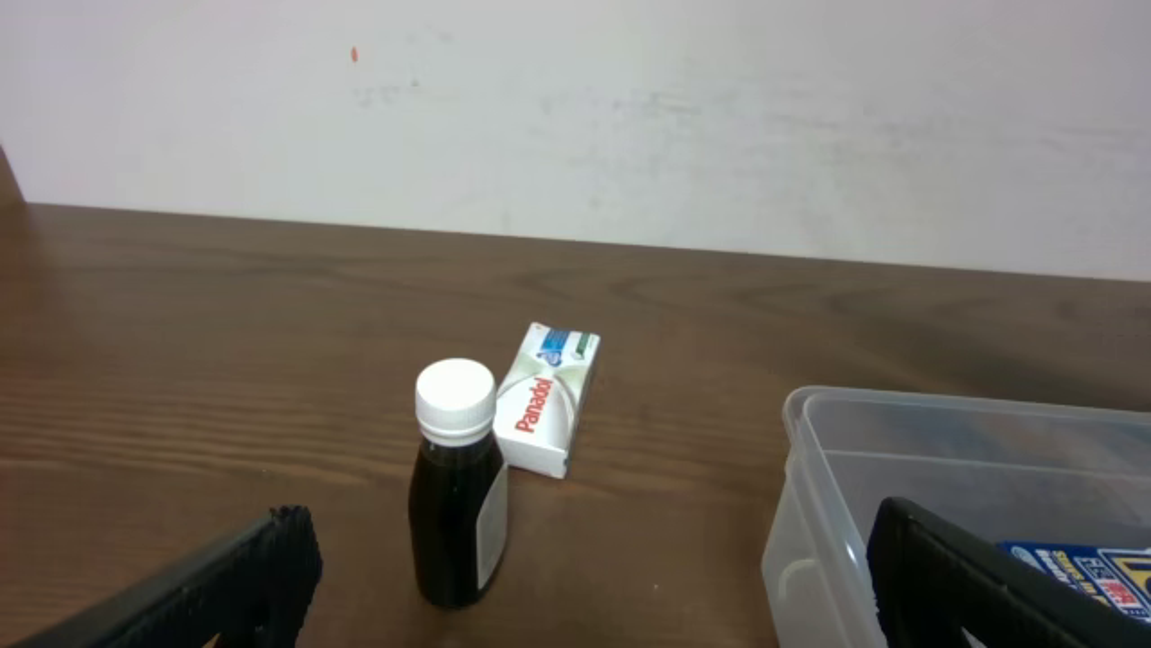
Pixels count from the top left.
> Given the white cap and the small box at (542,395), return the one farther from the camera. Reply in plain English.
The small box is more distant.
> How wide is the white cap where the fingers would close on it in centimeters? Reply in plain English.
Close to 3 centimetres.
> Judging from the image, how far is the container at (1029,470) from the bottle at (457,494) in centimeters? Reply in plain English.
The distance is about 26 centimetres.
